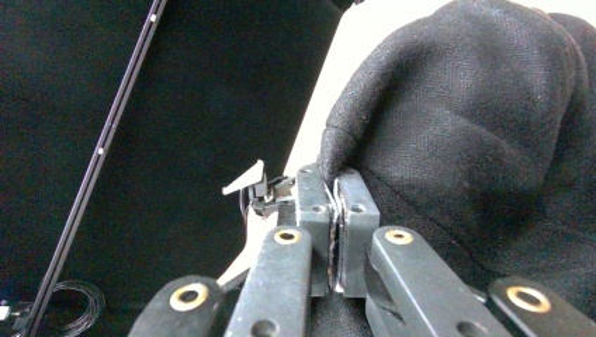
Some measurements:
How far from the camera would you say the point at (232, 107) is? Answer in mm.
approximately 1358 mm
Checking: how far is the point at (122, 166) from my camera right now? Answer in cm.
approximately 119.8 cm
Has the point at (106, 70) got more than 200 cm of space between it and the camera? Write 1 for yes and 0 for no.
0
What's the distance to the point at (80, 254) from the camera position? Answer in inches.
approximately 47.2 in
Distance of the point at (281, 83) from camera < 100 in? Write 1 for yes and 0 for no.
1
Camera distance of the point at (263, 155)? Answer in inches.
approximately 58.3 in
